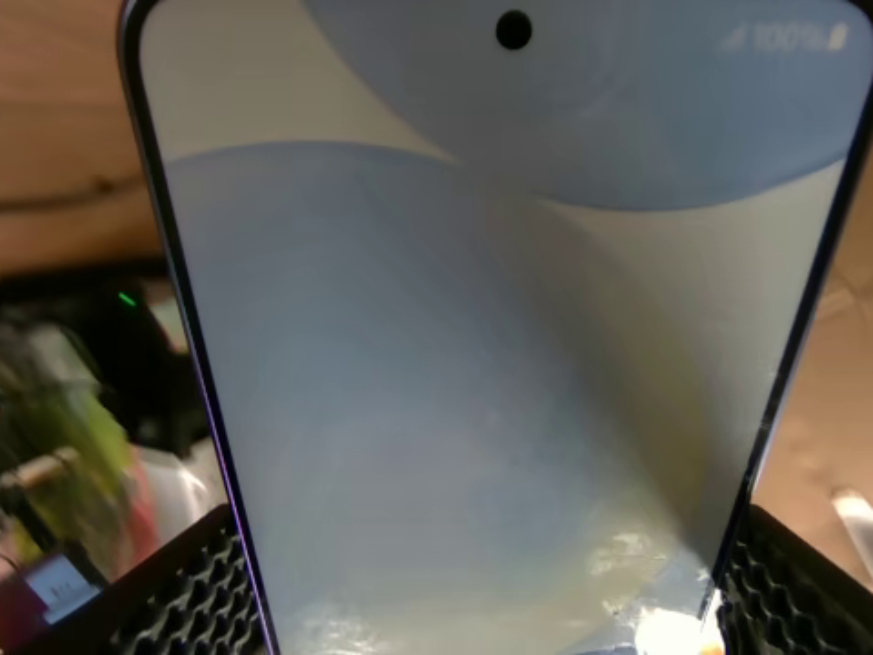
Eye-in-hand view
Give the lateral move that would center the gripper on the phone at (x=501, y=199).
0.4 cm to the right, more or less.
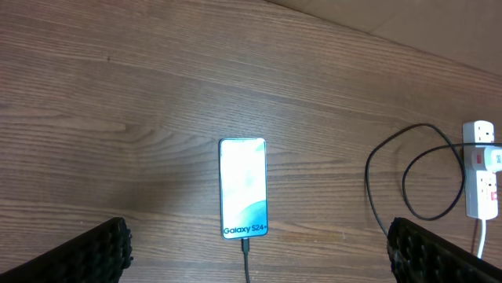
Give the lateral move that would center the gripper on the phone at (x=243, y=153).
1.3 cm to the left, more or less.
